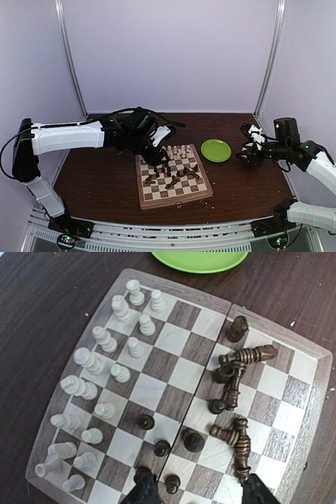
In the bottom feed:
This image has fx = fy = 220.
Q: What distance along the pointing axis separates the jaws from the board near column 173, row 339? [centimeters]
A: Depth-wise, along the approach, the board near column 173, row 339 lies in front of the fingers by 16.2 cm.
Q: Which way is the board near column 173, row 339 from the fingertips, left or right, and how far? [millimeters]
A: For the fingers to line up with the board near column 173, row 339, the hand should shift 30 mm left.
